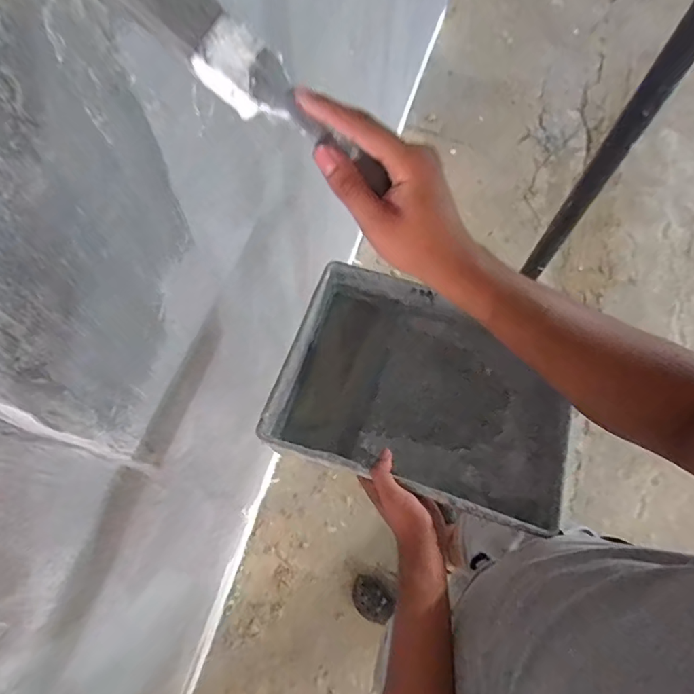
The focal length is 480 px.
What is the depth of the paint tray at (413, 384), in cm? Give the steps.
Endpoints: (291, 346), (568, 441)
True span ≈ 38.7 cm
Span in pixels = √((568 − 291)² + (441 − 346)²) = 293 px
Depth = focal length × true span / span in pixels = 480 × 38.7 / 293 = 63.4 cm
